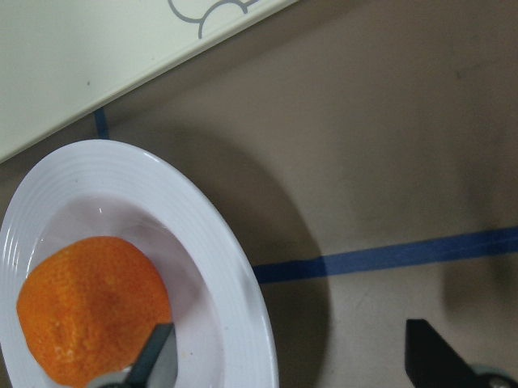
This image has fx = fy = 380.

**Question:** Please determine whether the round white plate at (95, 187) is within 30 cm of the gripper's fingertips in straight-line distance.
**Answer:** yes

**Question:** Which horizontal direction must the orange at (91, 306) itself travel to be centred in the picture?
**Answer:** right

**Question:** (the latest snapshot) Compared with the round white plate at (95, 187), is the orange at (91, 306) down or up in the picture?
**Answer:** down

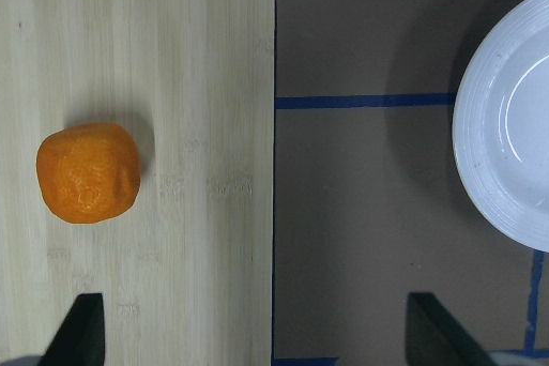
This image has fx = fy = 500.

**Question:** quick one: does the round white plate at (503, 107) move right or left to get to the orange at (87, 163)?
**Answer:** left

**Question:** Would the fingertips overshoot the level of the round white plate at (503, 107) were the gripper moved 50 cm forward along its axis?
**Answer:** yes

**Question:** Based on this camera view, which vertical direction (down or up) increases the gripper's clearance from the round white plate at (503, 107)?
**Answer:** down

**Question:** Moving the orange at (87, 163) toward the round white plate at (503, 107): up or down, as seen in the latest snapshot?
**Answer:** up

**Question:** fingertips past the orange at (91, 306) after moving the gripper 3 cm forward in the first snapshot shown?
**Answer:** yes

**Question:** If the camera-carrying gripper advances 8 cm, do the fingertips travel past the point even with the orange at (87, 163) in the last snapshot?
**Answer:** no

